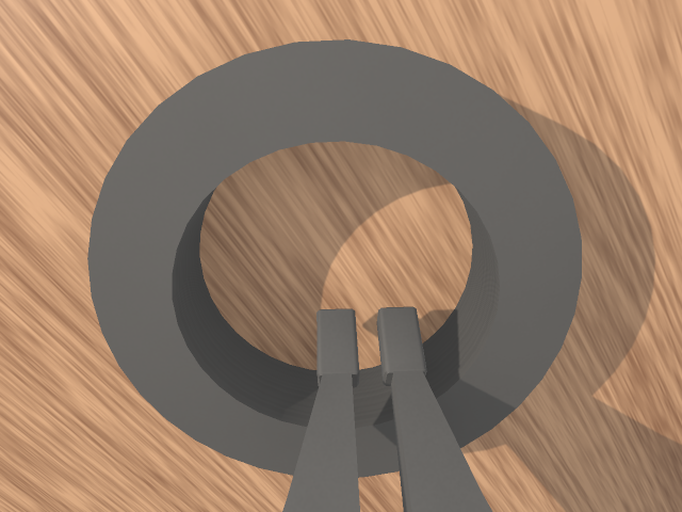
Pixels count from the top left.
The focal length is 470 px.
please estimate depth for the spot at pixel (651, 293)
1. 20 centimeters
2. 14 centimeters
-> 2.
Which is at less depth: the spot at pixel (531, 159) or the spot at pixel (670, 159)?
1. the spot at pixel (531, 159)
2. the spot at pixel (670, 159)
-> 1.
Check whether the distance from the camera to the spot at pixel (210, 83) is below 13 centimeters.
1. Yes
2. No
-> 1.
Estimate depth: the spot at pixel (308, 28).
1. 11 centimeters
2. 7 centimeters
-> 1.
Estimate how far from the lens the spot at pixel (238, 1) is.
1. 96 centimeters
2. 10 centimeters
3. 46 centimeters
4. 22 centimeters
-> 2.
